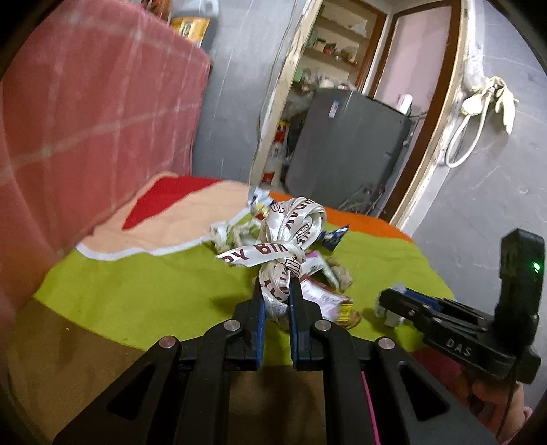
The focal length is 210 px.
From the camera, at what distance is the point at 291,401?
0.100m

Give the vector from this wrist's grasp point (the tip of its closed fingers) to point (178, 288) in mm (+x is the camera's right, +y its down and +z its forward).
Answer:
(-72, 8, 11)

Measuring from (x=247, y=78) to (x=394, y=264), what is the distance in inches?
24.03

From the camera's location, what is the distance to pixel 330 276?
0.693 ft

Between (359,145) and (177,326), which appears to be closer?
(177,326)

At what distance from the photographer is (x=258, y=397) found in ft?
0.324

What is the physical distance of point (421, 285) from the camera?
235mm

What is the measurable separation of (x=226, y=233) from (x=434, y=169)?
0.971 metres

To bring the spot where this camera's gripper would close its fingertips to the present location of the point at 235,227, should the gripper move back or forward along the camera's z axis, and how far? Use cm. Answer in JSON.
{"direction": "forward", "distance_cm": 7.9}

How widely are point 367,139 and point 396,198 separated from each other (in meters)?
0.370

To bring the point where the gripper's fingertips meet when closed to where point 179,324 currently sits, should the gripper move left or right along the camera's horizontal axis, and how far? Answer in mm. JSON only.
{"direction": "left", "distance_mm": 63}

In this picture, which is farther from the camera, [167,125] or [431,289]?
[167,125]

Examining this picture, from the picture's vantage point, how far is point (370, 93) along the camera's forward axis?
4.692 ft

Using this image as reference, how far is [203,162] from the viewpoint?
644 mm

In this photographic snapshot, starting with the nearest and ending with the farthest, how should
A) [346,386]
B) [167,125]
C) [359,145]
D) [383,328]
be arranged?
[346,386], [383,328], [167,125], [359,145]

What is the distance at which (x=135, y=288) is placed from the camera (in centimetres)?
12.3

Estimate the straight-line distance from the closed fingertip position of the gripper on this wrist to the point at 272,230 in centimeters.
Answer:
3.5

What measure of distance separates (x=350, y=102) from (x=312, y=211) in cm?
103.3

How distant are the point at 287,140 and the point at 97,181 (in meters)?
1.541

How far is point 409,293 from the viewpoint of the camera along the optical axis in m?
0.161

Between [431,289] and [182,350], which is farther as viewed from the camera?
[431,289]

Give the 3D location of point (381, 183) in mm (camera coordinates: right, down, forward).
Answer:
(660, -291, 1162)

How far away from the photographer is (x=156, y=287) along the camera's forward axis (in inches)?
5.22

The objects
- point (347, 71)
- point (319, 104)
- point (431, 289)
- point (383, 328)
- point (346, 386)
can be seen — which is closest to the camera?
point (346, 386)

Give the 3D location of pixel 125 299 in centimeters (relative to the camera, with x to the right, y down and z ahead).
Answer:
(-10.4, 4.8, 11.4)

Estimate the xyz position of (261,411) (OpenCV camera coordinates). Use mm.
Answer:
(-8, 109, 91)

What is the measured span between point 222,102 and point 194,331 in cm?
62.5
